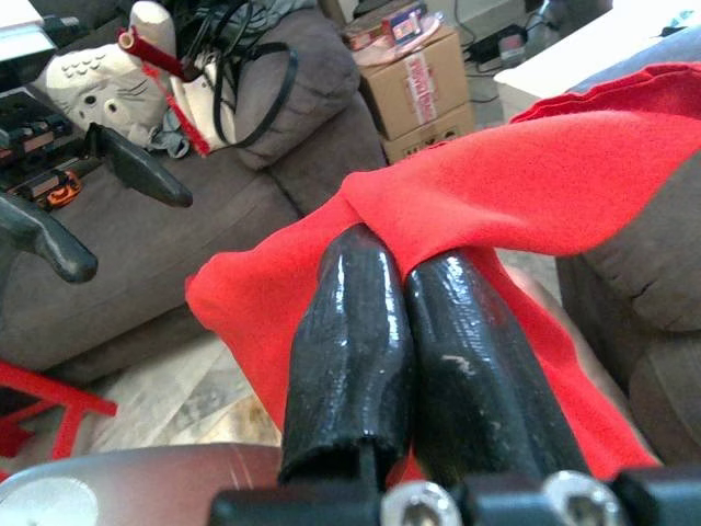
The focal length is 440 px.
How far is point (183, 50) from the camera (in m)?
0.963
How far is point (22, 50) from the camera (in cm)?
22.3
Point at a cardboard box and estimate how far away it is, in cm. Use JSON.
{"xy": [408, 92], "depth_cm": 104.2}
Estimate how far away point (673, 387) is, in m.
0.379
